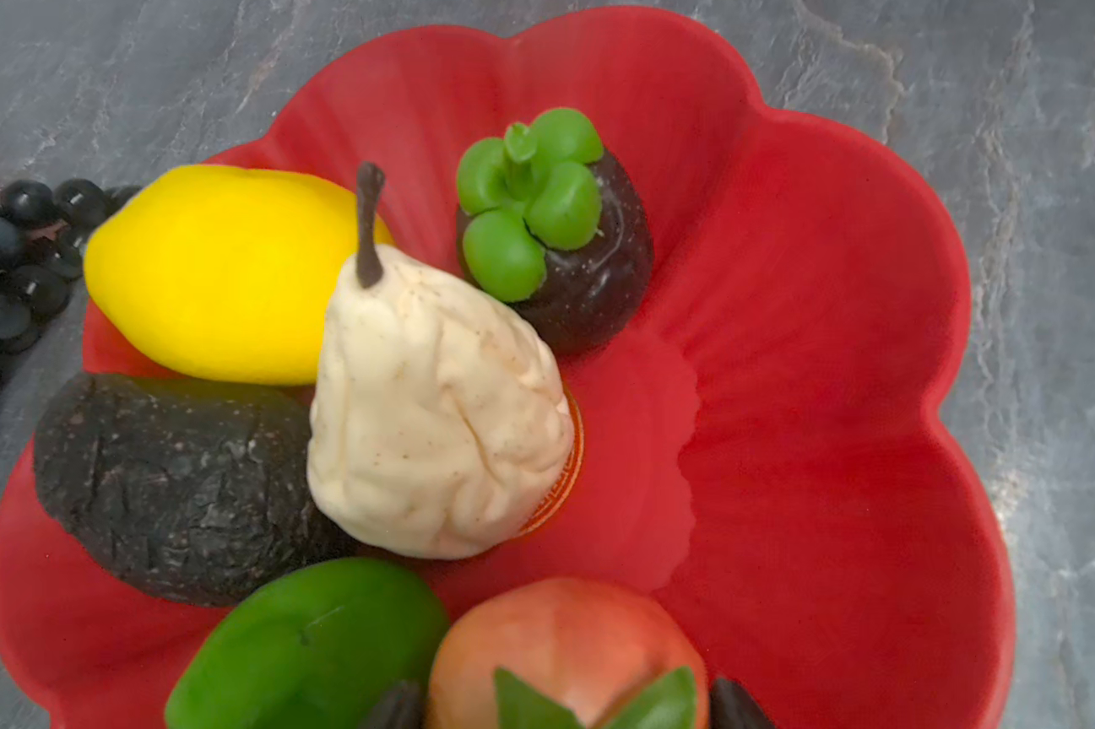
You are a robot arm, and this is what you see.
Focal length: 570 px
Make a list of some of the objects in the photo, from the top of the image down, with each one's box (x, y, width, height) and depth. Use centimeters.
yellow fruit: [84, 165, 272, 221]; 14.8 cm
black avocado: [34, 373, 323, 233]; 13.9 cm

